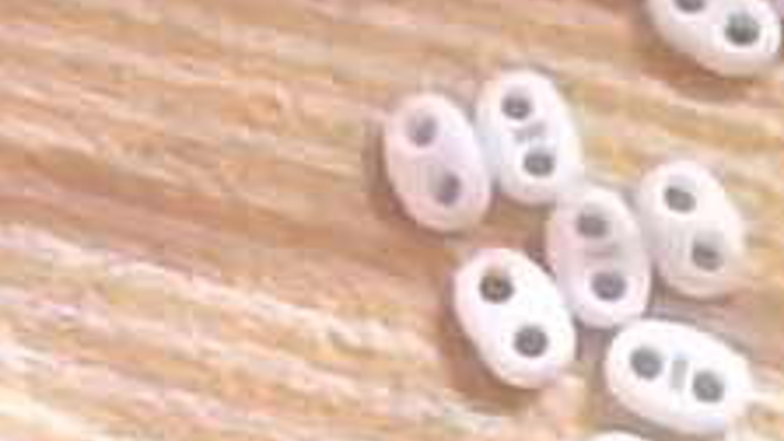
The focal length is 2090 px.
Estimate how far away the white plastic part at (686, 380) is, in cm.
32.0
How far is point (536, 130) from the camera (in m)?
0.33
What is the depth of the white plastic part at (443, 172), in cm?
33.2
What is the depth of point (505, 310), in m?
0.32
